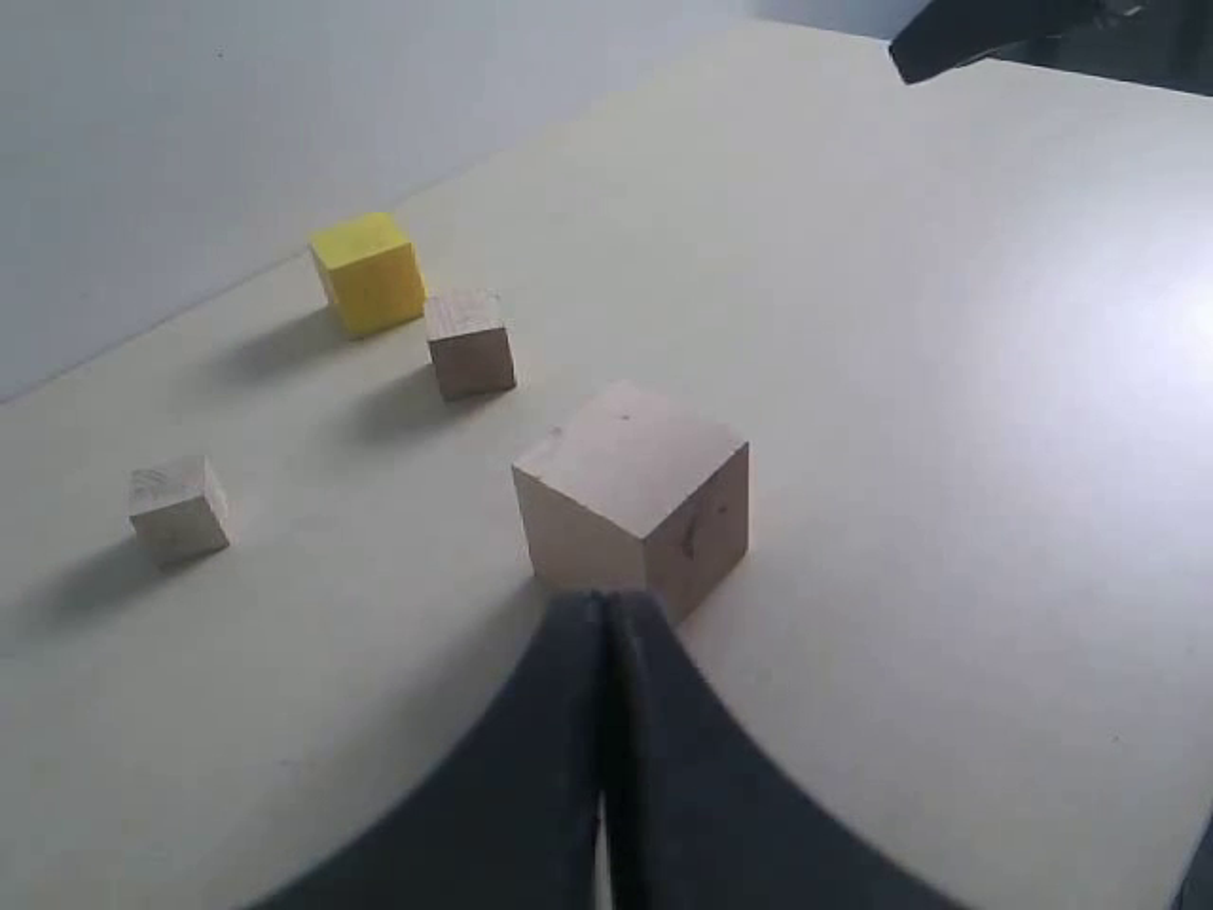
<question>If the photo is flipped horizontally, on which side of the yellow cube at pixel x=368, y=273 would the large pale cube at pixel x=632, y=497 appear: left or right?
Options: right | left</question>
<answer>left</answer>
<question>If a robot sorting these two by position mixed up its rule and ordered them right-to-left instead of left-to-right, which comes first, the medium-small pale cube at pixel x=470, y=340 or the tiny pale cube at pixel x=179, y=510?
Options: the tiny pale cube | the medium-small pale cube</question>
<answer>the medium-small pale cube</answer>
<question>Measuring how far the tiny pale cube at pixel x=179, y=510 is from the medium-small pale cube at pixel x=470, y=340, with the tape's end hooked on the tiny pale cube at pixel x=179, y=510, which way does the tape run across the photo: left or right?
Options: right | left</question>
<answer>right</answer>
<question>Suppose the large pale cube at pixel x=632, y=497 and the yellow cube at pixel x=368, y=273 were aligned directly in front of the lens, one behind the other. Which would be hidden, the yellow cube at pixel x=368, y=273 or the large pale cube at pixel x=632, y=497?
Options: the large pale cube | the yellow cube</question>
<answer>the yellow cube</answer>
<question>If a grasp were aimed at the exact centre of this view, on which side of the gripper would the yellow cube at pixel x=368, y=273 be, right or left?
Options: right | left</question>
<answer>left</answer>
